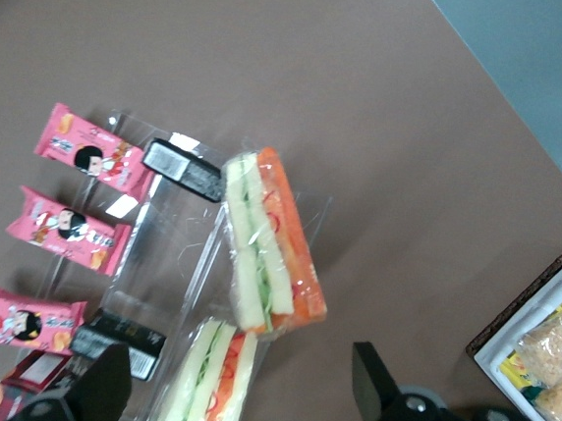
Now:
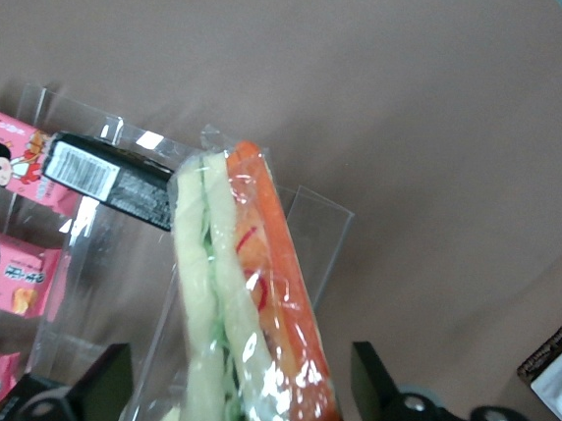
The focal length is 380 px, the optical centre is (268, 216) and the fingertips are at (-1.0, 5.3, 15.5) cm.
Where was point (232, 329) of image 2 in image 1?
[260, 240]
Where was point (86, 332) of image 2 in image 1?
[131, 295]
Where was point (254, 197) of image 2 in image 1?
[273, 177]
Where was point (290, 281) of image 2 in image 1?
[292, 218]
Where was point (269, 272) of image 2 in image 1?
[281, 214]
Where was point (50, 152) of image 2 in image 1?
[148, 149]
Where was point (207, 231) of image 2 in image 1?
[246, 193]
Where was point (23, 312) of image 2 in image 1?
[96, 268]
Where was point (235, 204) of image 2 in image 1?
[262, 179]
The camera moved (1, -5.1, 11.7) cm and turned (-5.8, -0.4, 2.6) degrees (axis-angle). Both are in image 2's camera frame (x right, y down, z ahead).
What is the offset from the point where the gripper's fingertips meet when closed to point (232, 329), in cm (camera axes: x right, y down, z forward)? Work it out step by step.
In image 1: (260, 240)
Lens distortion: small
With the camera's turn undone = (260, 240) rotated by (5.8, 0.4, -2.6) degrees = (263, 202)
Shift in y = 202 - 329 = -127 px
Pixels from centre = 202 - 216 = -14 px
Depth = (focal length × move down - pixels from centre × move ahead) / shift = (380 × (-5.1) - (-14) × 11.7) / (-127) = (-1938 - (-163.8)) / (-127) = -1774.2 / (-127) = 14.0 cm
Right of the camera = (x - centre x) × depth / focal length = (232 - 268) × 14.0 / 380 = -1.3 cm
Down from the camera = (y - centre y) × depth / focal length = (329 - 216) × 14.0 / 380 = 4.2 cm
From the fingertips = (right, down, depth) - fingertips = (-1.3, 4.2, 14.0) - (-1.0, 5.3, 15.5) = (-0.3, -1.1, -1.5) cm
Would closing now pinch that exact spot? maybe
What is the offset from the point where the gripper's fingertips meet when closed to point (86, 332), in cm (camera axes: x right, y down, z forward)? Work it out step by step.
In image 1: (131, 295)
Lens distortion: small
With the camera's turn undone = (131, 295) rotated by (5.8, 0.4, -2.6) degrees = (139, 261)
Shift in y = 261 - 332 = -71 px
Pixels from centre = 261 - 216 = 45 px
Depth = (focal length × move down - pixels from centre × move ahead) / shift = (380 × (-5.1) - 45 × 11.7) / (-71) = (-1938 - 526.5) / (-71) = -2464.5 / (-71) = 34.7 cm
Right of the camera ≈ -16.8 cm
Down from the camera ≈ 10.7 cm
From the fingertips = (right, down, depth) - fingertips = (-16.8, 10.7, 34.7) - (-1.0, 5.3, 15.5) = (-15.8, 5.4, 19.2) cm
Would closing now pinch that exact spot? no
